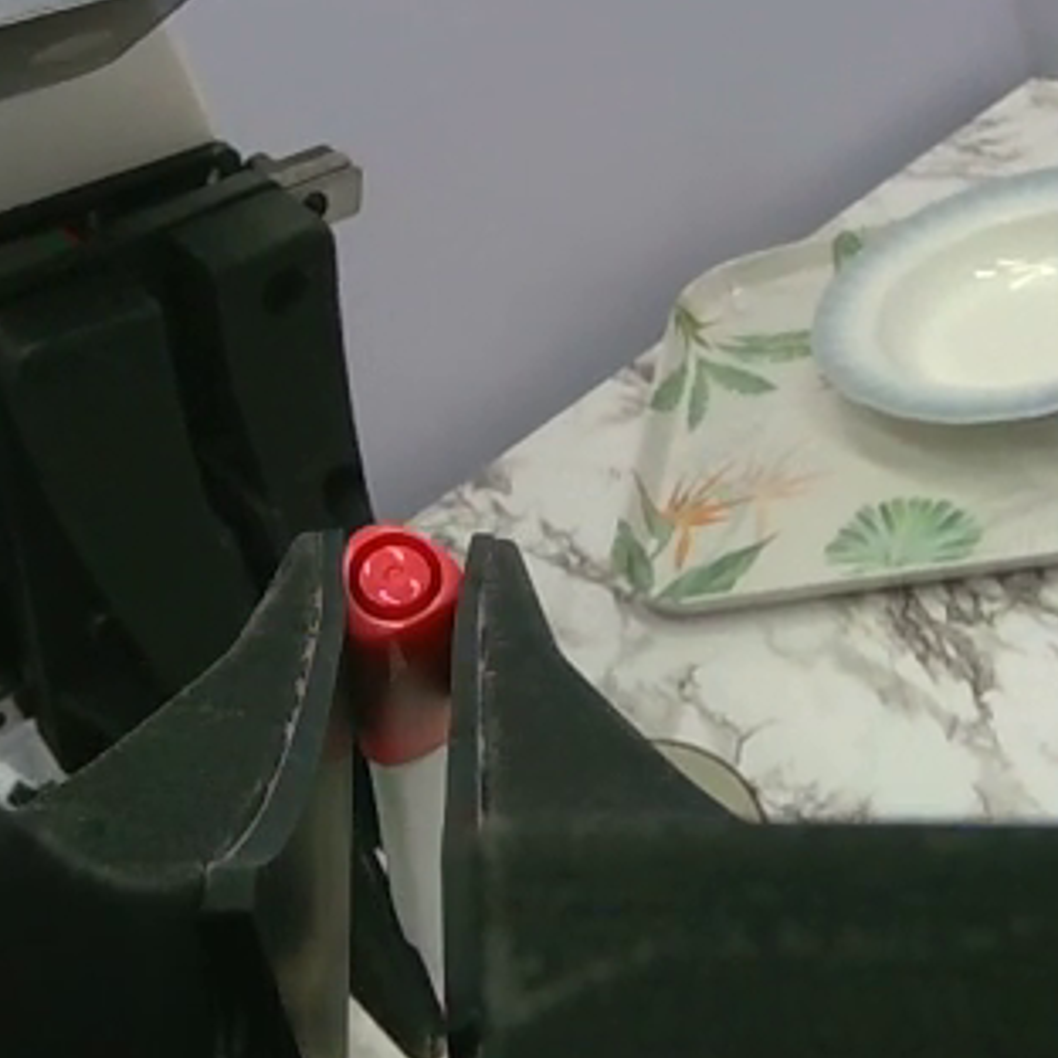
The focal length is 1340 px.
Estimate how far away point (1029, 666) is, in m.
0.516
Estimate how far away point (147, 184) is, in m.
0.179
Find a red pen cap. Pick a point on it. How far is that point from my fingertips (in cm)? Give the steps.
Where the fingertips would meet: pixel (412, 573), depth ≈ 14.9 cm
Red pen cap: pixel (401, 578), depth ≈ 12.3 cm
Forward = object depth - fingertip depth = 12.3 - 14.9 = -2.6 cm
Right of the fingertips ≈ 0.0 cm
Down from the fingertips ≈ -0.3 cm
Distance = √(forward² + right² + down²) = √((-2.6)² + 0.0² + (-0.3)²) = 2.6 cm
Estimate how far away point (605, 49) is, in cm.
81.9
